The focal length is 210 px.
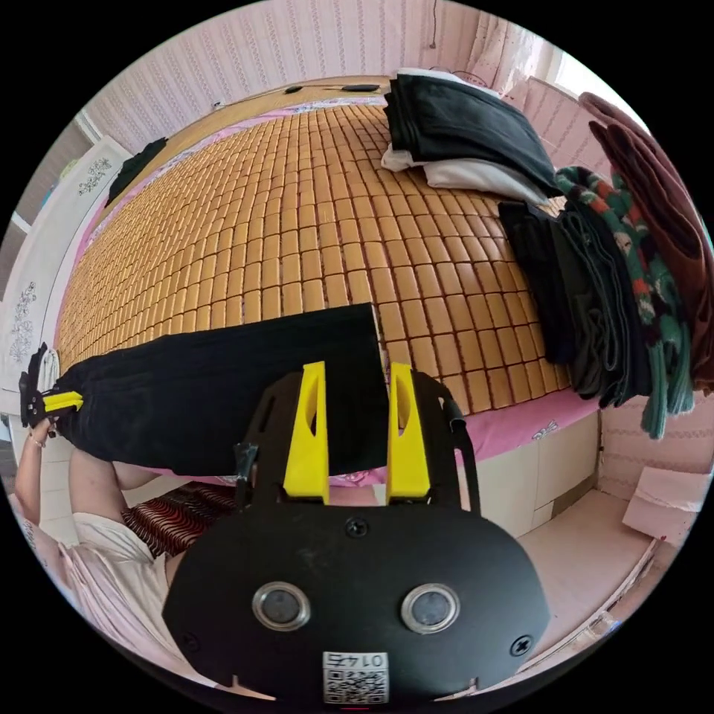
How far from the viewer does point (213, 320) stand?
0.633 feet

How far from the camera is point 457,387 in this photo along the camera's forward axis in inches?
6.75

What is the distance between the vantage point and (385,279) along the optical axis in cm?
19.0

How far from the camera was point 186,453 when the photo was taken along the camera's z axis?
173 mm

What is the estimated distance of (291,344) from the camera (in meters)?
0.180

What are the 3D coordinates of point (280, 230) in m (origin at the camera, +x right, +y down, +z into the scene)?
(-0.093, -0.161, 0.209)

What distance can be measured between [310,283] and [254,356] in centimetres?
8.8

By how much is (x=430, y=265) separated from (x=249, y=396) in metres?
0.217

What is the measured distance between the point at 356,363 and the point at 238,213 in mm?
277

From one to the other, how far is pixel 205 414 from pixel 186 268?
7.92 inches

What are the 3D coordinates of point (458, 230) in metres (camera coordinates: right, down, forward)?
(0.116, -0.156, 0.195)

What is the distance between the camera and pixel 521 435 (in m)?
0.177

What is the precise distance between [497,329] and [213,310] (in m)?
0.300

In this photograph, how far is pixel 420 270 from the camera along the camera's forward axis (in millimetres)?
190

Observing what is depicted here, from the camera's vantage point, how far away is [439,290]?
186mm

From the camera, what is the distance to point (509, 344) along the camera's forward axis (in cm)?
17.3

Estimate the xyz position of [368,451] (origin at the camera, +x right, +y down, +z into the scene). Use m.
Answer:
(0.009, 0.073, 0.169)

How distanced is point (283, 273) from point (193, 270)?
143mm
